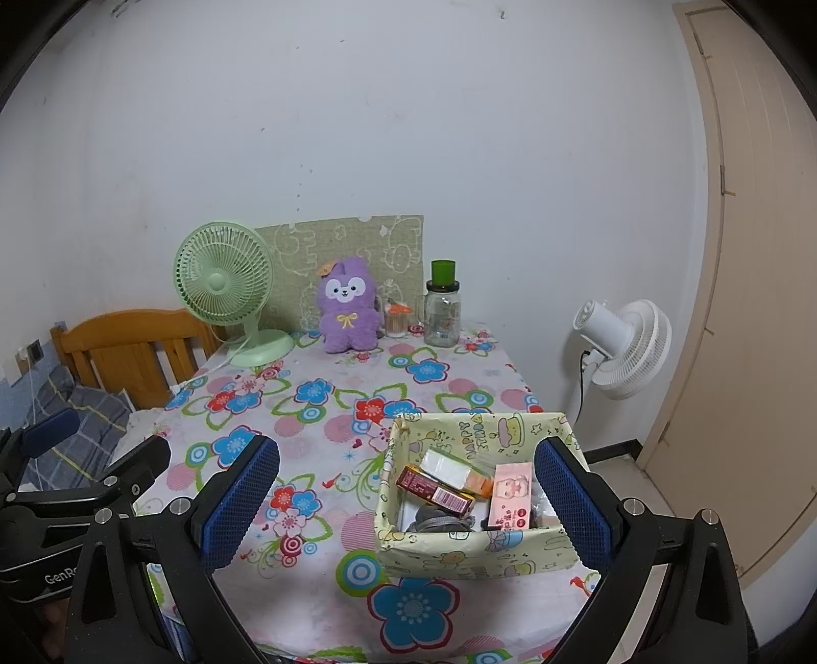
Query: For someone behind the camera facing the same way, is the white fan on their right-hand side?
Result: Yes
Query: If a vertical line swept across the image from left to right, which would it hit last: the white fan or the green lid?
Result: The white fan
